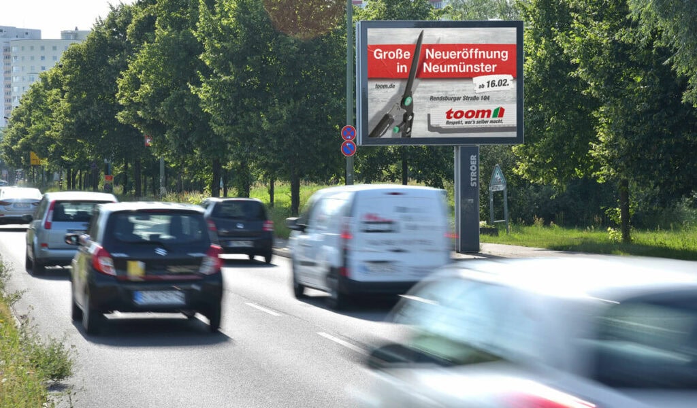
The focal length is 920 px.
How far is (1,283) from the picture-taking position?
1427 cm

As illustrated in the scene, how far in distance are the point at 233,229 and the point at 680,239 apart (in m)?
14.9

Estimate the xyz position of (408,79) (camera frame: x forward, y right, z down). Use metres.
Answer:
(25.17, 1.63, -3.42)

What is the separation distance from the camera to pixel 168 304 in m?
11.4

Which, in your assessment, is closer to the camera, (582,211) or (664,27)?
(664,27)

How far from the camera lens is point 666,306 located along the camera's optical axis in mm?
3688

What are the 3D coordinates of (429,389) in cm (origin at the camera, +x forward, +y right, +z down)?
(441, 39, 89)

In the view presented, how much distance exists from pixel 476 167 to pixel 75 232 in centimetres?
1139

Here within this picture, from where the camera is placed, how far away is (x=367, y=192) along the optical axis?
542 inches

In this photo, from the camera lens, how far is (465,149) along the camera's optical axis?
25.9m

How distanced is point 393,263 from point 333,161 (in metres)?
23.9

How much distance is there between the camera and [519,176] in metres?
50.5

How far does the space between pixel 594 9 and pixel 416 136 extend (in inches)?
353

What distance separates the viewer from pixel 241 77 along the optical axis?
3803 cm

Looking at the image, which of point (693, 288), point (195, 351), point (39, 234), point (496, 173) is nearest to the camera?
point (693, 288)

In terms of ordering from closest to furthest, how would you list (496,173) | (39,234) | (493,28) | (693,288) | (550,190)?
(693,288) < (39,234) < (493,28) < (496,173) < (550,190)

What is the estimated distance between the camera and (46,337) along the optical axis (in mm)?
10945

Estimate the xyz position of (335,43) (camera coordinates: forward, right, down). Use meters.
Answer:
(37.84, -0.55, -6.63)

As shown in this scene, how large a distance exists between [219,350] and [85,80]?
59418mm

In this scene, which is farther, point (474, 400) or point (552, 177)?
point (552, 177)

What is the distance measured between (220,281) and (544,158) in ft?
82.7

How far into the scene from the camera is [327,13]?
38719 millimetres

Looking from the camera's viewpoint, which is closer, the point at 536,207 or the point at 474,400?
the point at 474,400
